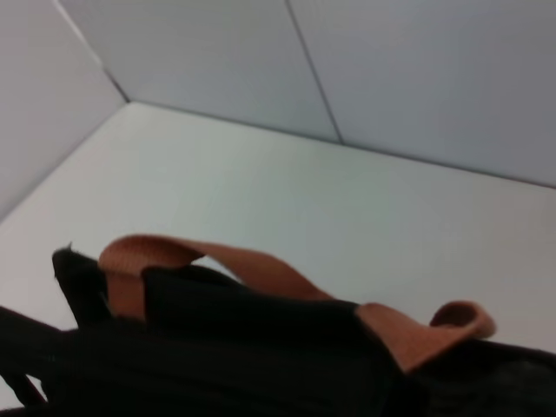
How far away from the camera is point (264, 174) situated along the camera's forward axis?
0.572m

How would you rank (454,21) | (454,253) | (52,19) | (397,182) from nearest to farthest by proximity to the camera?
(454,21) → (454,253) → (397,182) → (52,19)

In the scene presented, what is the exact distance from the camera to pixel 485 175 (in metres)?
0.456

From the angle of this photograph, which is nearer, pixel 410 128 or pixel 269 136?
pixel 410 128

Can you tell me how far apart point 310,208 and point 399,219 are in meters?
0.090

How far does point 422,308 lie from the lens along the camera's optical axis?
1.300 feet

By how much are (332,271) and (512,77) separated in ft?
0.667

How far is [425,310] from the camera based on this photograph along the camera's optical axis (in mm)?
394

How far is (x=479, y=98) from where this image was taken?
394mm

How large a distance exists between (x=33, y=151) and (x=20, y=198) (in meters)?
0.069

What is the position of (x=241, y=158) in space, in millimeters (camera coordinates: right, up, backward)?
(-49, 59, -607)

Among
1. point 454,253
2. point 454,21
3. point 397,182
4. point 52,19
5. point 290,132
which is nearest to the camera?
point 454,21

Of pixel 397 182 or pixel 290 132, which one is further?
pixel 290 132

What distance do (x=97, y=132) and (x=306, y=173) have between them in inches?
15.24

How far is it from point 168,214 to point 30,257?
18.3 cm

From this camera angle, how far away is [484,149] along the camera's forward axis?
0.435m

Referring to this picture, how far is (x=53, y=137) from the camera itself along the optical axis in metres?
0.776

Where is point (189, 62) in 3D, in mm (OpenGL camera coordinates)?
(-112, 176, -631)

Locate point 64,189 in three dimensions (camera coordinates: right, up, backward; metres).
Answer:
(-0.290, 0.026, -0.703)

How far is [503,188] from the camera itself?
0.439 meters

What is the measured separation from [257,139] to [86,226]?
22.8 cm

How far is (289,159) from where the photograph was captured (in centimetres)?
57.4

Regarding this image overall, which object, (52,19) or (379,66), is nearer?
(379,66)
